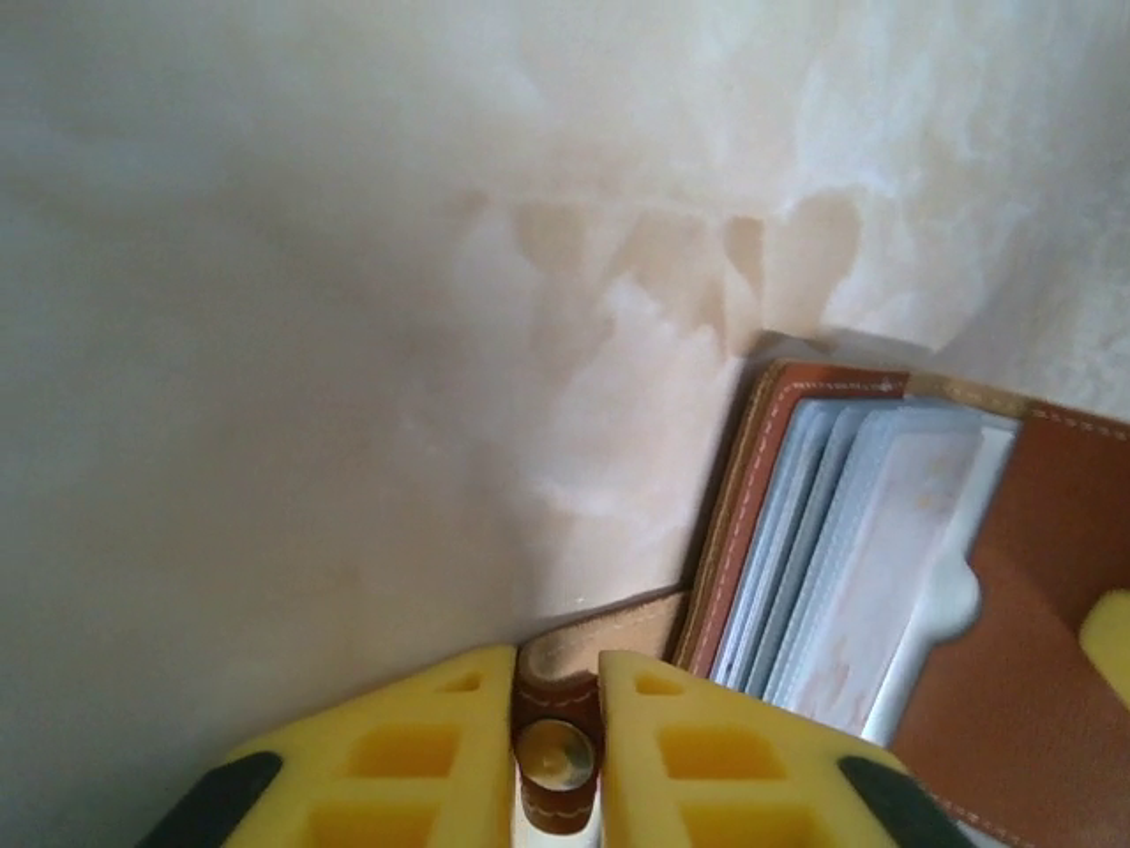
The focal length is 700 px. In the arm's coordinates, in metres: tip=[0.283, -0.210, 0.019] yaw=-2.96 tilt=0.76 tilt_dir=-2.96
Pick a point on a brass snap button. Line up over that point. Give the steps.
Brass snap button: pixel (555, 757)
Spot straight below the gripper: (536, 665)
Gap right in the image: about -0.010 m (measured parallel to the ground, though from here the point appears right of the landing spot)
Gap up in the image: about 0.003 m
Image right, in the arm's axes = (cos(yaw), sin(yaw)) = (cos(-2.96), sin(-2.96)) = (-0.984, -0.181)
Image up, in the arm's axes = (-sin(yaw), cos(yaw)) = (0.181, -0.984)
Move = gap right * image right + gap up * image up = -0.010 * (-0.984, -0.181) + 0.003 * (0.181, -0.984) = (0.010, -0.001) m
Target = tip + move = (0.283, -0.210) + (0.010, -0.001) = (0.293, -0.211) m
Length of the move = sqrt(0.010^2 + (-0.001)^2) = 0.010 m
Lined up before the move (within 0.02 m)? 0.010 < 0.02, so yes
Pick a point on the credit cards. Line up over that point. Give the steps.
Credit cards: pixel (864, 575)
Spot straight below the gripper: (536, 665)
Gap right in the image: about 0.068 m
Gap up in the image: about -0.010 m (measured parallel to the ground, though from here the point appears above the landing spot)
Image right, in the arm's axes = (cos(yaw), sin(yaw)) = (cos(-2.96), sin(-2.96)) = (-0.984, -0.181)
Image up, in the arm's axes = (-sin(yaw), cos(yaw)) = (0.181, -0.984)
Move = gap right * image right + gap up * image up = 0.068 * (-0.984, -0.181) + (-0.010) * (0.181, -0.984) = (-0.069, -0.002) m
Target = tip + move = (0.283, -0.210) + (-0.069, -0.002) = (0.214, -0.212) m
Length of the move = sqrt((-0.069)^2 + (-0.002)^2) = 0.069 m
Lined up before the move (within 0.02 m)? 0.069 >= 0.02, so no
